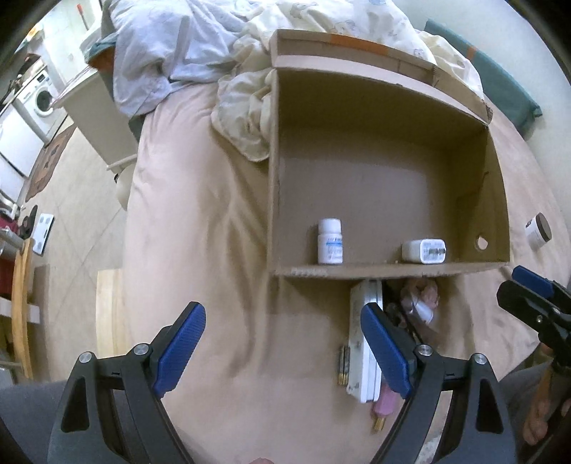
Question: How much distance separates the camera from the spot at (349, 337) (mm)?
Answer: around 209 mm

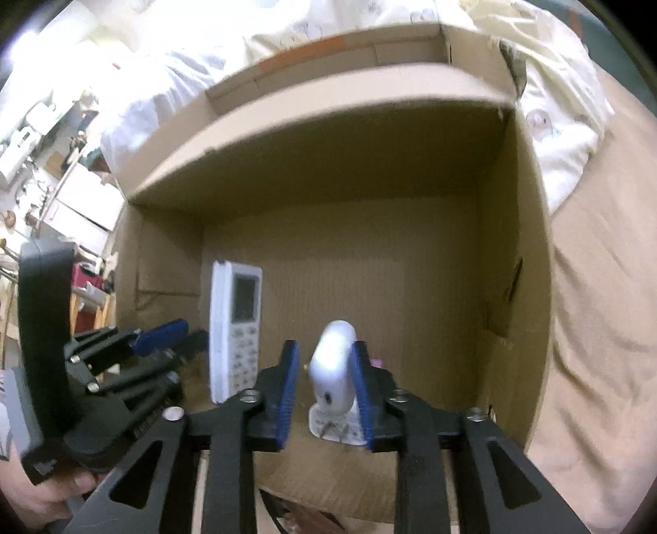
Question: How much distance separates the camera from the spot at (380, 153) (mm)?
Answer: around 118 mm

